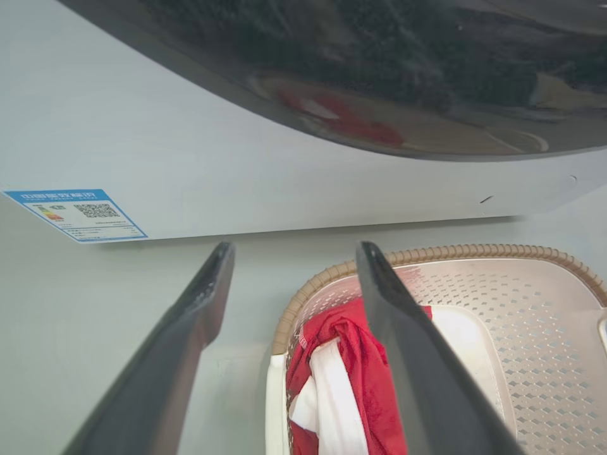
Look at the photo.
camera range to the glossy black door at pixel (394, 62) (m):
0.138
pixel (123, 342) distance from lens (m):
0.320
camera depth of pixel (134, 26) (m):
0.111
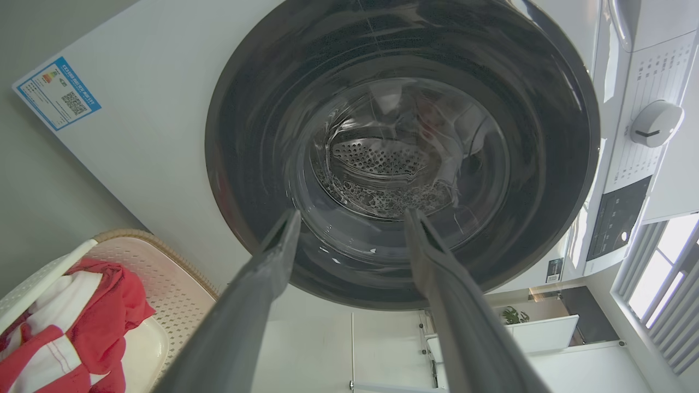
camera range to the basket at pixel (164, 273) (m):
0.410
pixel (273, 38) distance from lens (m):
0.262
camera depth of pixel (354, 176) (m):
0.427
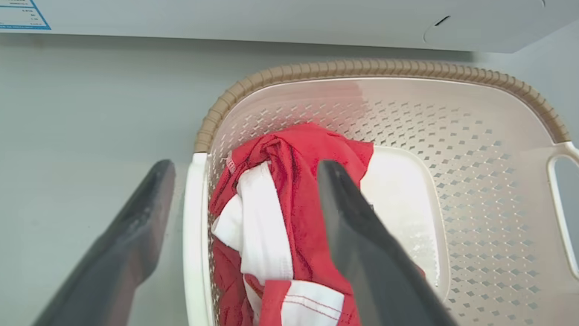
camera range to the crumpled red-and-white garment at pixel (288, 158) (m):
0.283
pixel (1, 298) distance from lens (m):
0.269
camera depth of pixel (73, 228) (m):
0.303
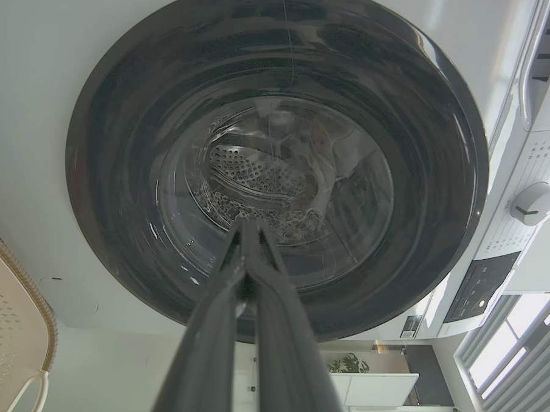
camera range to the white knob at pixel (535, 202) (m):
0.383
the shiny drum at pixel (256, 177) distance from lens (m):
0.413
camera depth of pixel (509, 189) (m):
0.378
